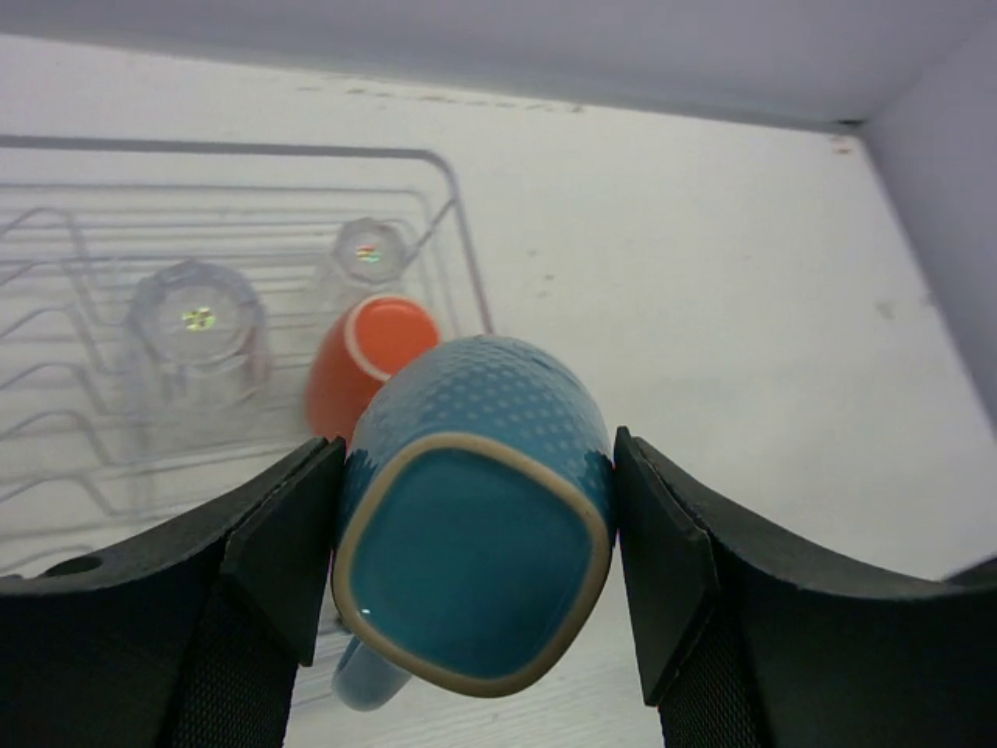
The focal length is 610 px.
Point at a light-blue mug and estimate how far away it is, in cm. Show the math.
Pixel: (475, 533)
Edge pixels: (338, 526), (612, 513)
Apparent span = sqrt((612 - 338)^2 + (526 - 513)^2) = 274 px
Actual span ≈ 5.5 cm
Distance from the camera = focal length * actual span / apparent span = 610 * 5.5 / 274 = 12.2 cm
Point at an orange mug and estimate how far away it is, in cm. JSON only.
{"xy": [385, 331], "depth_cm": 33.6}
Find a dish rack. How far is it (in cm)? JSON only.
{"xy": [98, 214], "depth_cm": 42.5}
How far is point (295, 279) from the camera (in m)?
0.46
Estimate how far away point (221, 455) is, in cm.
39.8
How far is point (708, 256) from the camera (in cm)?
63.0
